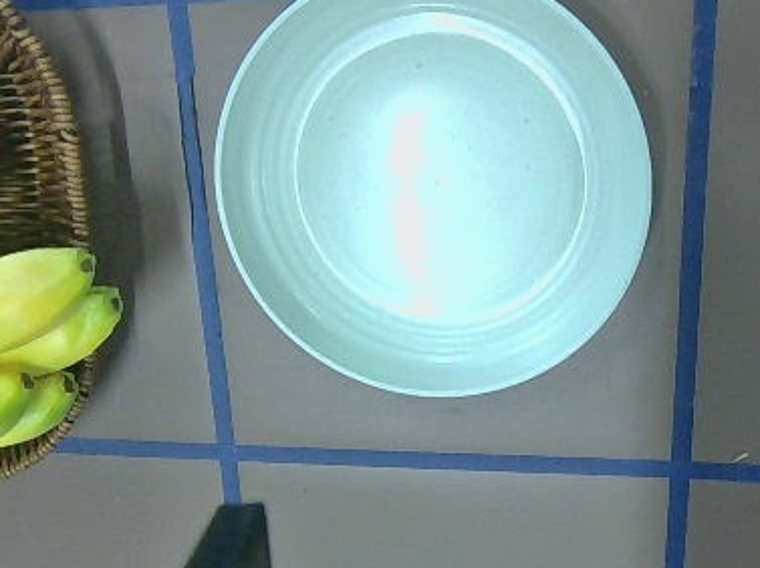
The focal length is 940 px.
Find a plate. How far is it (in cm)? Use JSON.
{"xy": [434, 162], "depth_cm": 43.5}
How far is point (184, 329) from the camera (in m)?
0.484
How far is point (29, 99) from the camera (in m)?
0.436
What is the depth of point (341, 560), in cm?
51.8
